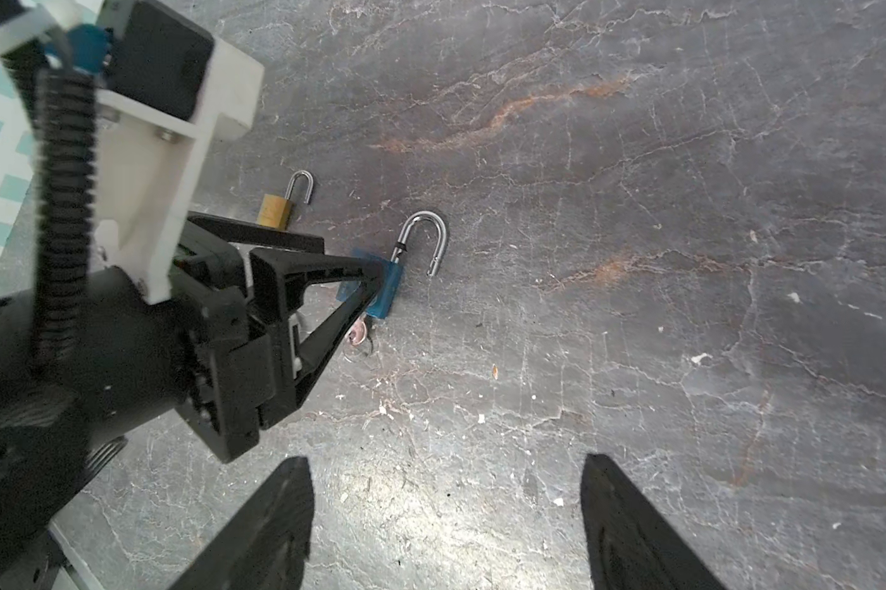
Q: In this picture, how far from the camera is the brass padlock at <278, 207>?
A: 324 millimeters
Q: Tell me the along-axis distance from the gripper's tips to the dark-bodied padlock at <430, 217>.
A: 194 millimeters
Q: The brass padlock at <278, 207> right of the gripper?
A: No
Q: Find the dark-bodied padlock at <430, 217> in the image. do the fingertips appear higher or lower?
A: Lower
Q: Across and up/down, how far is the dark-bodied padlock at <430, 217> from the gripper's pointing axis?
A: 8 millimeters left and 22 millimeters down
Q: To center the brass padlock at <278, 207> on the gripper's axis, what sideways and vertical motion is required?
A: 125 millimeters left and 34 millimeters down
